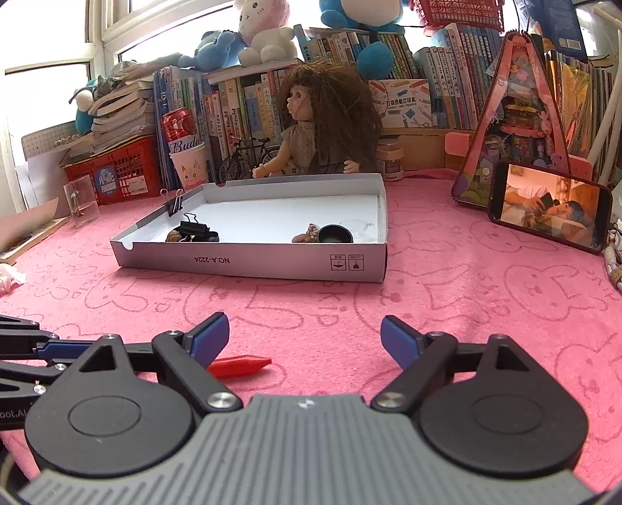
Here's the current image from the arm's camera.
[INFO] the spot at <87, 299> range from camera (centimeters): 24
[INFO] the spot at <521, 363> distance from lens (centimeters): 6
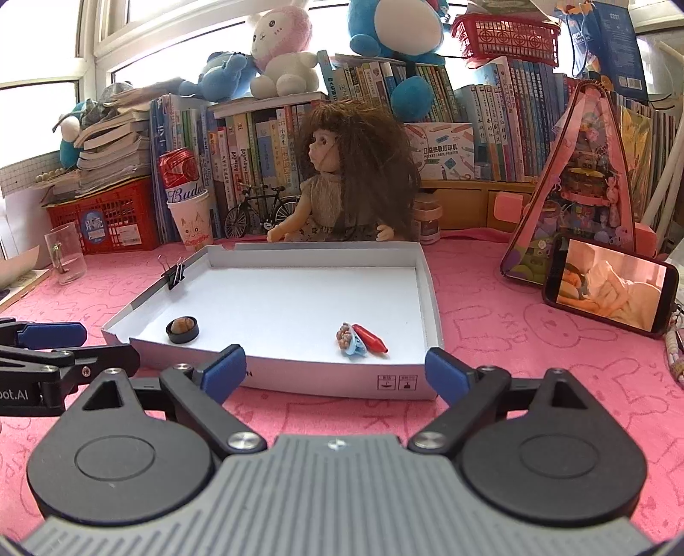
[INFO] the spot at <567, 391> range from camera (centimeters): 7
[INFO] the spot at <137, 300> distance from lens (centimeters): 30
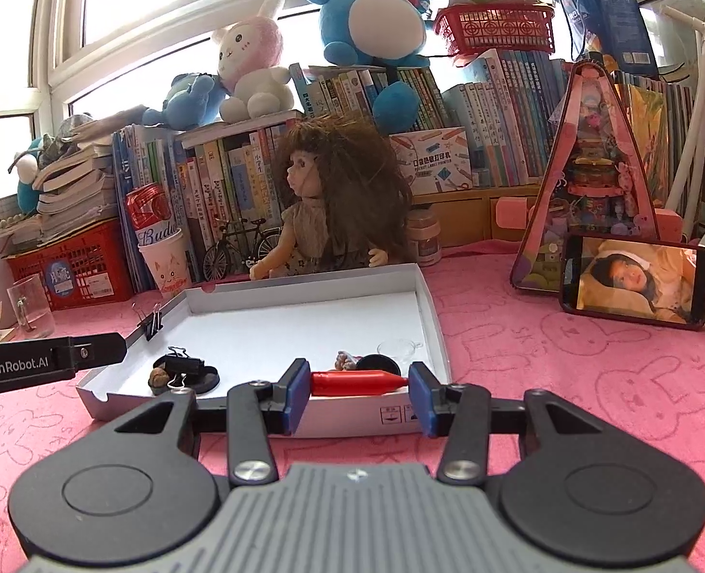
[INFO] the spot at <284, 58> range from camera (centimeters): 57
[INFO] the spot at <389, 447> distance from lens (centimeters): 21
